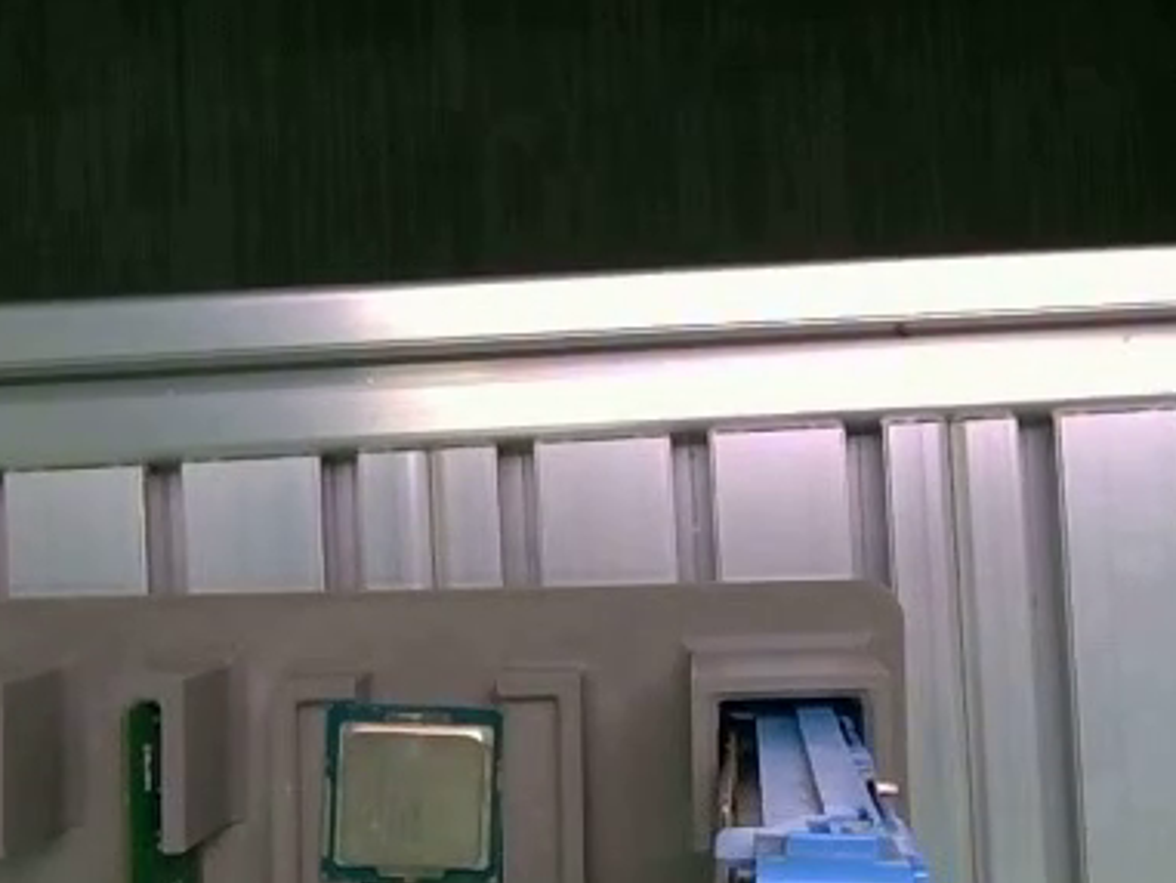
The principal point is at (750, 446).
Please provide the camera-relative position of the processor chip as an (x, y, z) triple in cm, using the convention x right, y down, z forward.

(-7.0, 6.8, 25.3)

